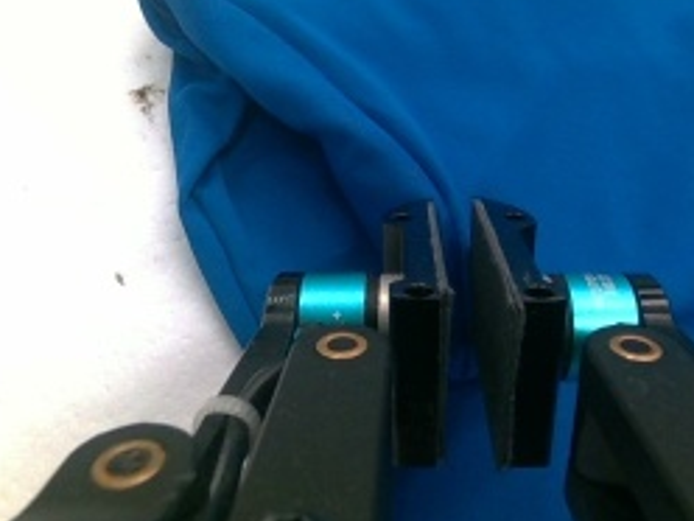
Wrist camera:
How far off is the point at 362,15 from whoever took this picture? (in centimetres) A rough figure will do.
13cm

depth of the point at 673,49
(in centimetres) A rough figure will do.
15cm

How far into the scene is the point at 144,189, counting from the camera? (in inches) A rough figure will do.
5in

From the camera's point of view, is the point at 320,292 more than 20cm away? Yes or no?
No

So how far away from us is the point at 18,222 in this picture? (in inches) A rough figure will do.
5in

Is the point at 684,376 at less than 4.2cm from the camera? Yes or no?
No

